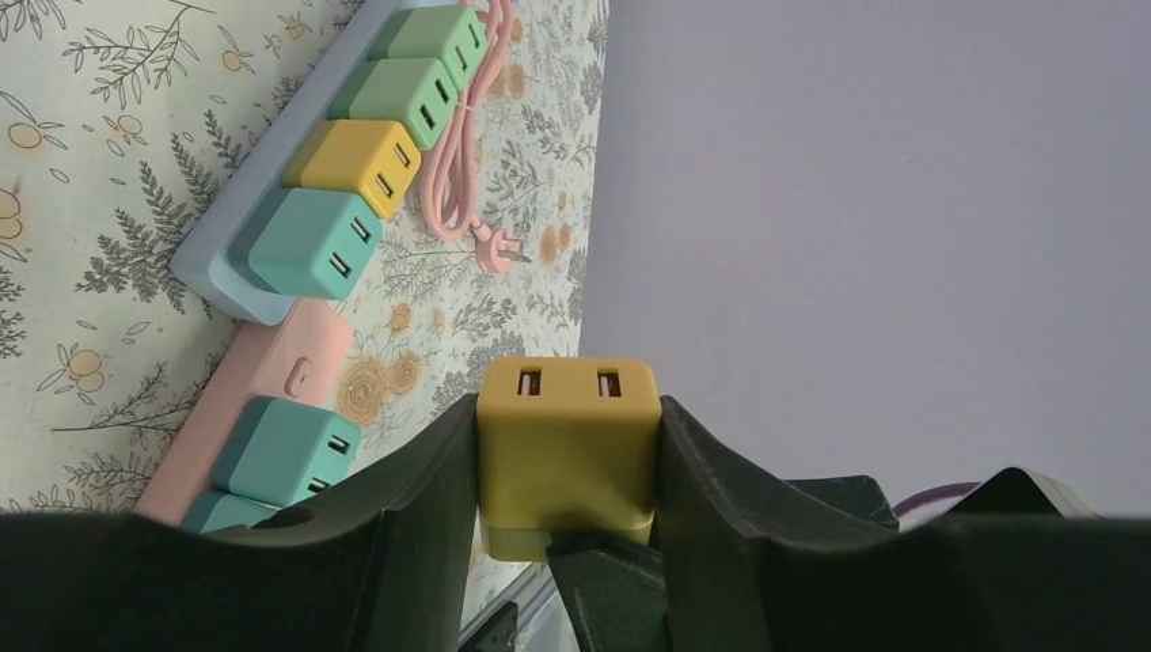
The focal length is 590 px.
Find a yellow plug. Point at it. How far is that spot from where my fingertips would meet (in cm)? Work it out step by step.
Where the fingertips would meet: at (570, 406), depth ~ 14.9 cm
Yellow plug: at (569, 410), depth ~ 12.3 cm
Ahead = object depth - fingertip depth = 12.3 - 14.9 = -2.6 cm
Right of the fingertips ~ 0.0 cm
Down from the fingertips ~ -0.2 cm
Straight-line distance = sqrt(ahead**2 + right**2 + down**2) = sqrt((-2.6)**2 + 0.0**2 + (-0.2)**2) = 2.6 cm
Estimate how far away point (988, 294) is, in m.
0.596
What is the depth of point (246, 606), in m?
0.047
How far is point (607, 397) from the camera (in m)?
0.127
